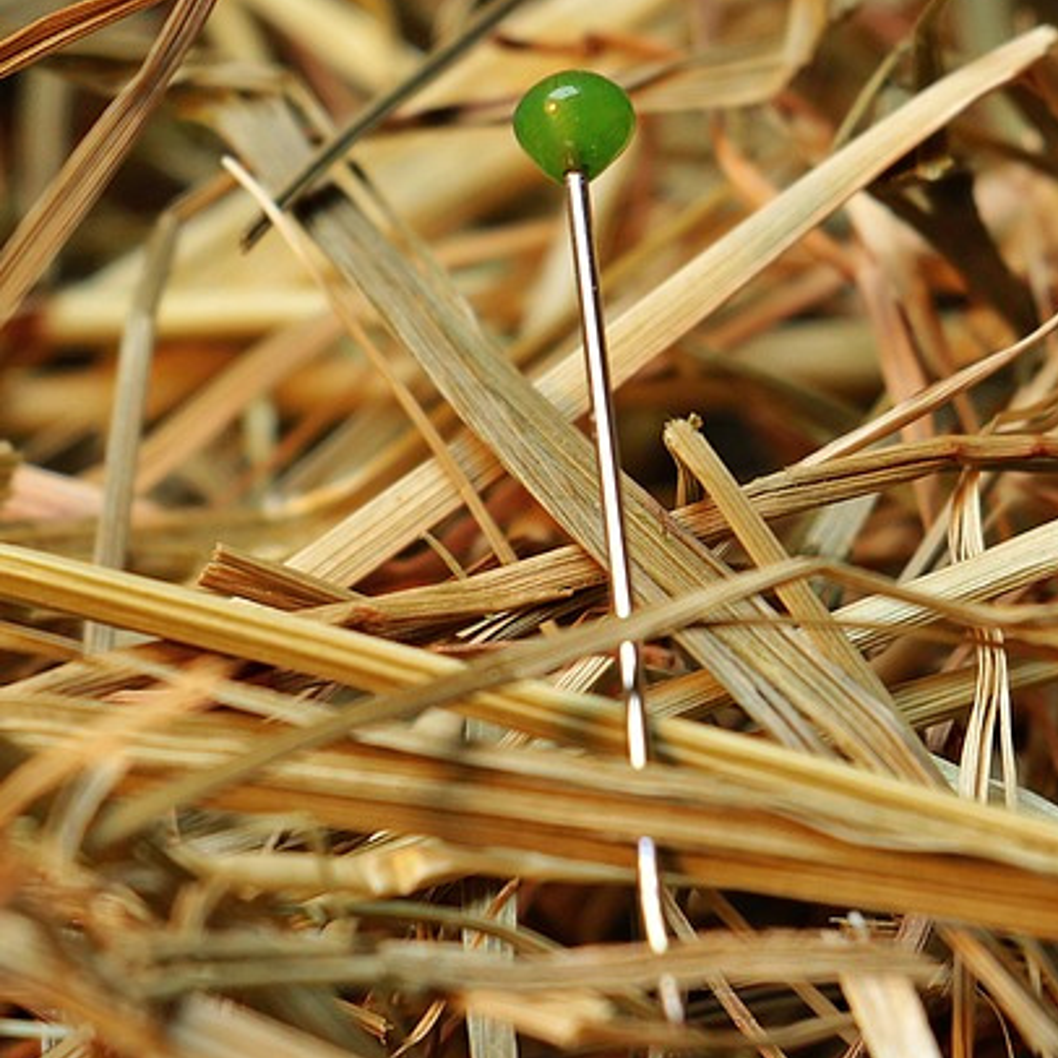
The dry grass blade at (694, 295) has a width of 0.2 centimeters.
A ruler laid along the pin at (577, 157) would read about 3.3 centimeters.
From the dry grass blade at (694, 295) to the pin at (577, 157) it is 0.9 centimeters.
